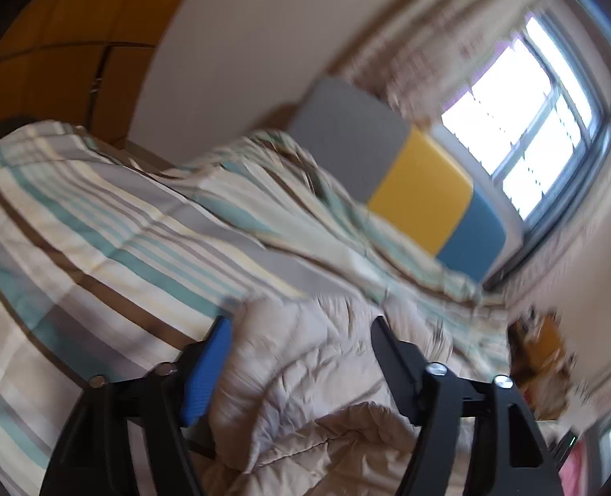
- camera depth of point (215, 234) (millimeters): 326
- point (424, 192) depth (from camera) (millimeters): 861
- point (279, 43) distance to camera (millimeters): 867
